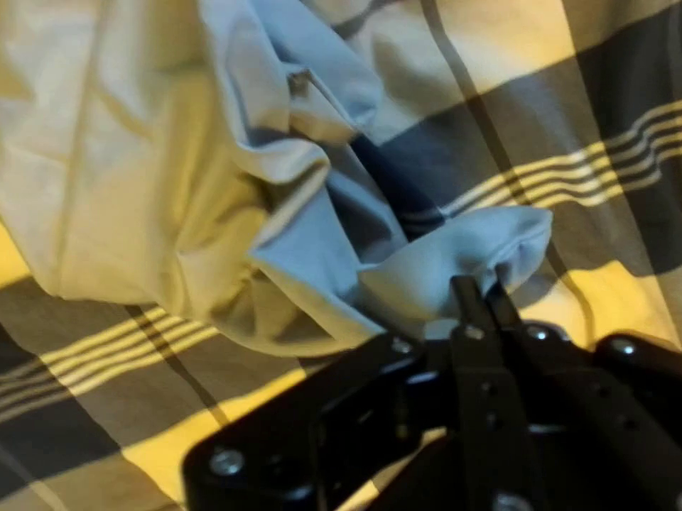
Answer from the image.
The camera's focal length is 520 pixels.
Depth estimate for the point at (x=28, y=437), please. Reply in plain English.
Roughly 41.5 cm from the viewpoint.
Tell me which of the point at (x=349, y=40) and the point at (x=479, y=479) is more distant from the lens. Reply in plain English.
It's the point at (x=349, y=40).
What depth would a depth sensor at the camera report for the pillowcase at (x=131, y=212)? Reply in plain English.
The pillowcase at (x=131, y=212) sits about 27.2 cm away.
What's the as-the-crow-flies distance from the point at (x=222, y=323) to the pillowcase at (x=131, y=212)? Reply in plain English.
Around 7.3 cm, point to point.
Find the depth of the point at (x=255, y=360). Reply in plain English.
The depth is 40.1 cm.
